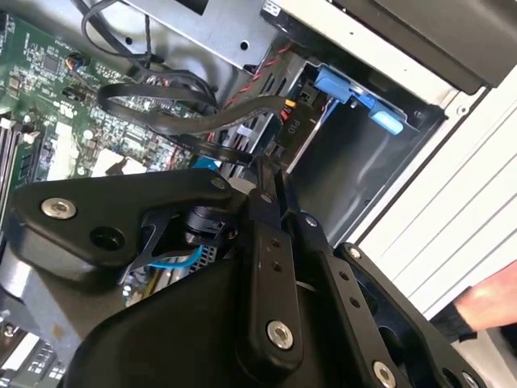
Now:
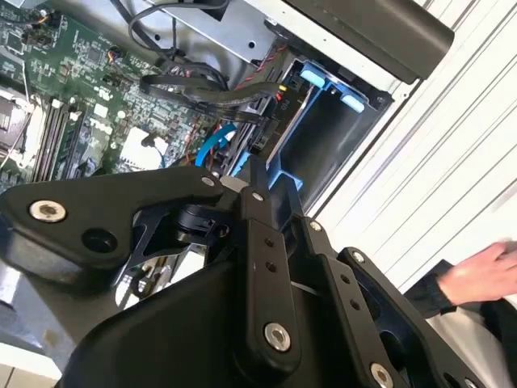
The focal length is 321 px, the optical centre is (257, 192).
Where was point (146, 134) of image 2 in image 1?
[120, 157]
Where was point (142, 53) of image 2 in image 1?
[110, 60]
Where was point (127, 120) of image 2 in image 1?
[96, 141]
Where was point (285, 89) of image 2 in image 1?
[294, 105]
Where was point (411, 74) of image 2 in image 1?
[475, 81]
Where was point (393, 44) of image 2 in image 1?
[452, 38]
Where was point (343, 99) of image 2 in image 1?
[374, 116]
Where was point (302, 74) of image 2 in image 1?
[318, 84]
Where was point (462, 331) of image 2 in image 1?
[479, 353]
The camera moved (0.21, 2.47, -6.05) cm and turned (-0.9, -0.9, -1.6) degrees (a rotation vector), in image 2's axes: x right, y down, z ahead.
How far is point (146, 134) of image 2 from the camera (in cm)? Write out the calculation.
Match in image 1: (120, 157)
Lens distortion: small
With the camera's turn undone = (120, 157) rotated by (0.9, 0.9, 1.6) degrees = (127, 148)
Shift in x = 127 − 146 = -19 px
Pixels from centre = 127 − 257 = -130 px
Depth = (focal length × move right − pixels from centre × move ahead) ÷ shift = (321 × 0.21 − (-130) × (-6.05)) ÷ (-19) = (67.41 − 786.5) ÷ (-19) = -719.09 ÷ (-19) = 37.8 cm
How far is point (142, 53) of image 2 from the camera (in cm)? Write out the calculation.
Match in image 1: (110, 60)
Lens distortion: small
With the camera's turn undone = (110, 60) rotated by (0.9, 0.9, 1.6) degrees = (119, 51)
Shift in x = 119 − 142 = -23 px
Pixels from centre = 119 − 257 = -138 px
Depth = (focal length × move right − pixels from centre × move ahead) ÷ shift = (321 × 0.21 − (-138) × (-6.05)) ÷ (-23) = (67.41 − 834.9) ÷ (-23) = -767.49 ÷ (-23) = 33.4 cm
